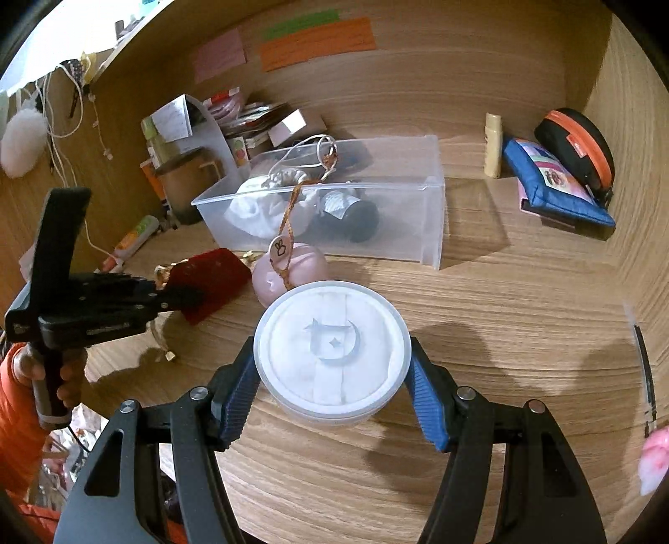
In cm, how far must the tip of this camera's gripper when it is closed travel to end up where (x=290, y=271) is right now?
7.2

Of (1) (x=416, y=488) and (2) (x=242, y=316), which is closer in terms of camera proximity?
(1) (x=416, y=488)

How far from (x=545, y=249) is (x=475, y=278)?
104 millimetres

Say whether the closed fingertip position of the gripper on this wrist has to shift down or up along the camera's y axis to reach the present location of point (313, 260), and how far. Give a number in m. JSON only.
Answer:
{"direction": "up", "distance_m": 0.050}

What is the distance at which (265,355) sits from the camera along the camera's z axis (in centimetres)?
9.7

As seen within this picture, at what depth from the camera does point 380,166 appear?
313mm

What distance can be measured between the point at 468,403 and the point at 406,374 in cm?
2.9

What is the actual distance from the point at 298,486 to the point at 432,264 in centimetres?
19.4

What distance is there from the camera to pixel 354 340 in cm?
10.1

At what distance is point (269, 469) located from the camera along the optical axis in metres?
0.11

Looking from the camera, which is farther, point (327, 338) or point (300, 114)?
point (300, 114)

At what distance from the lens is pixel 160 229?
0.41 metres

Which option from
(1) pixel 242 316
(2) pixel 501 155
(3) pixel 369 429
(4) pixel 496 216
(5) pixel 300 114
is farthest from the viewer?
(5) pixel 300 114

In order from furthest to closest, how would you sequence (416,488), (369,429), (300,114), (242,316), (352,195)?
1. (300,114)
2. (242,316)
3. (352,195)
4. (369,429)
5. (416,488)

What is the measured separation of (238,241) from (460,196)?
0.28 metres

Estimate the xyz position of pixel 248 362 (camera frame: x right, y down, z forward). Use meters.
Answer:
(-0.032, 0.033, 0.094)

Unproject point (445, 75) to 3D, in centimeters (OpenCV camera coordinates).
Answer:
(17.4, -30.9, 27.3)

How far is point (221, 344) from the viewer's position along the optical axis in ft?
0.63

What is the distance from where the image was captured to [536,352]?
12.9cm

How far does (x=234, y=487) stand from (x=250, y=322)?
0.426 feet

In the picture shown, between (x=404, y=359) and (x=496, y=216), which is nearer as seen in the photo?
(x=404, y=359)

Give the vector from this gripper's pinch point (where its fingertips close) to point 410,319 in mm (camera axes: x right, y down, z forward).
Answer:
(56, -7, 48)

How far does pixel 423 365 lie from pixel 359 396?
27 millimetres

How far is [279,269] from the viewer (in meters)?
0.18

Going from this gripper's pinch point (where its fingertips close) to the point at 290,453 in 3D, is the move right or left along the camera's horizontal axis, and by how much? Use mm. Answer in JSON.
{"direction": "left", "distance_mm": 24}

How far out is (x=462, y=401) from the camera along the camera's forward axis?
0.225ft

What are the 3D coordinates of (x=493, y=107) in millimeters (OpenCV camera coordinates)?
(253, -265, 276)
